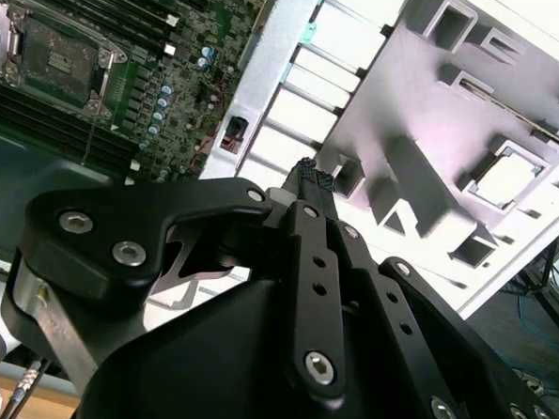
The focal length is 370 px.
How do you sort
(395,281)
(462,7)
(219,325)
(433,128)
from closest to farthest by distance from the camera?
1. (219,325)
2. (395,281)
3. (462,7)
4. (433,128)

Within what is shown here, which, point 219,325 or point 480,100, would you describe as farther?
point 480,100

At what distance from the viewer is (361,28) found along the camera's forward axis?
317 mm

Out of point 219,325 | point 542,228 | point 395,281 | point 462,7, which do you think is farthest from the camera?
point 542,228

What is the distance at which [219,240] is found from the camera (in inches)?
4.30

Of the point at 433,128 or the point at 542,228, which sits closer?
the point at 433,128

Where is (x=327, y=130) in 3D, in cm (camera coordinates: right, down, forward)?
(4.7, -7.8, 36.5)

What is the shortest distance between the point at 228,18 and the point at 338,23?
93 millimetres

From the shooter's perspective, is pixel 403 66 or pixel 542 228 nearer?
pixel 403 66

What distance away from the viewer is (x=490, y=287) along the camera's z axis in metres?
0.468

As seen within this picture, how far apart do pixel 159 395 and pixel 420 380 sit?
47 mm

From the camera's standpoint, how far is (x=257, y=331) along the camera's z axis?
0.074 m

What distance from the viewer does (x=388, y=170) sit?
0.381 m

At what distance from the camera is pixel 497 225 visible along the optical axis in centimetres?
41.9

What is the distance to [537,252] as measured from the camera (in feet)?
1.434

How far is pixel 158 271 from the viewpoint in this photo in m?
0.074

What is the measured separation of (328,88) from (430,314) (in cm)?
27.9

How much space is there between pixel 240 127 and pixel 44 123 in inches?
10.07

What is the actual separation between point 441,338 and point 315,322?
0.154 feet

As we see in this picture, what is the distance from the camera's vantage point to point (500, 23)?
1.006 feet

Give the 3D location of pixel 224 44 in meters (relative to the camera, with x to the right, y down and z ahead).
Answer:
(-0.046, -0.137, 0.308)

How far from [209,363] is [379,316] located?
0.042m

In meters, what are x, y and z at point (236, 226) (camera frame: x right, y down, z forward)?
(-0.013, 0.005, 0.109)
